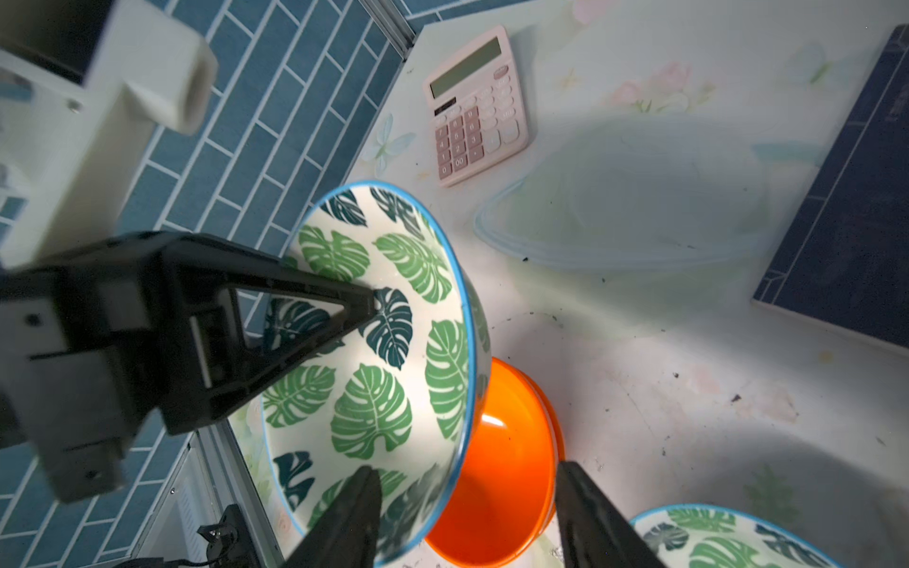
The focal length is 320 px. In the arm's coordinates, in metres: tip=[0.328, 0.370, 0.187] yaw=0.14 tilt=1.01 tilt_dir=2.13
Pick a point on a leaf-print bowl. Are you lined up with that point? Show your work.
Leaf-print bowl: at (380, 403)
Spot straight below the gripper: (461, 476)
Offset right in the picture: about -0.070 m
Offset up in the picture: about 0.026 m
Picture right, in the arm's axes = (cos(yaw), sin(yaw)) = (cos(0.14), sin(0.14)) = (0.990, 0.140)
Picture up, in the arm's axes = (-sin(yaw), cos(yaw)) = (-0.140, 0.990)
Move = offset right * picture right + offset up * picture up = -0.070 * (0.990, 0.140) + 0.026 * (-0.140, 0.990) = (-0.073, 0.016) m
Goal = tip + move = (0.328, 0.370) + (-0.073, 0.016) = (0.255, 0.386) m
Distance to move = sqrt((-0.073)^2 + 0.016^2) = 0.075 m
Lined up (within 0.02 m)? 0.075 >= 0.02, so no
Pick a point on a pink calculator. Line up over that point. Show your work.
Pink calculator: at (475, 99)
Spot straight below the gripper: (461, 476)
Offset right in the picture: about -0.066 m (as if seen from straight overhead; perspective puts the point's pixel right of the landing spot)
Offset up in the picture: about 0.356 m
Picture right, in the arm's axes = (cos(yaw), sin(yaw)) = (cos(0.14), sin(0.14)) = (0.990, 0.140)
Picture up, in the arm's axes = (-sin(yaw), cos(yaw)) = (-0.140, 0.990)
Move = offset right * picture right + offset up * picture up = -0.066 * (0.990, 0.140) + 0.356 * (-0.140, 0.990) = (-0.115, 0.343) m
Goal = tip + move = (0.328, 0.370) + (-0.115, 0.343) = (0.213, 0.713) m
Distance to move = sqrt((-0.115)^2 + 0.343^2) = 0.362 m
Already lined up (within 0.02 m)? 0.362 >= 0.02, so no
